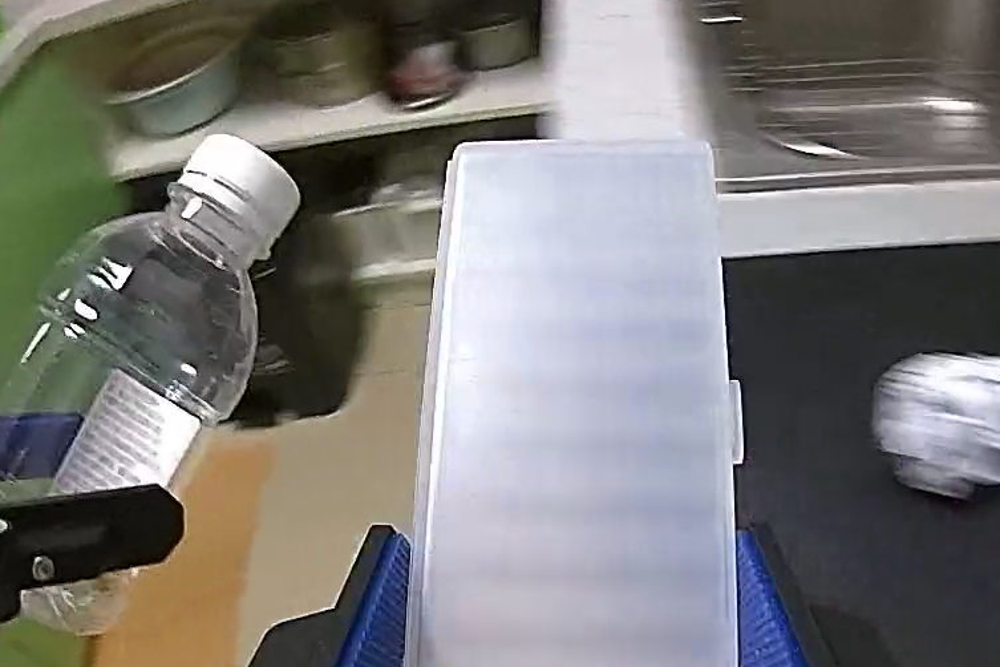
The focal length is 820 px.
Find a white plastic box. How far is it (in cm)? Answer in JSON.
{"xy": [581, 411], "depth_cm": 12.1}
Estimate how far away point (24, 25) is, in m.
1.079
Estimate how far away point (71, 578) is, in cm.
14.5
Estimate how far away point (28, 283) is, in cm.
108.5
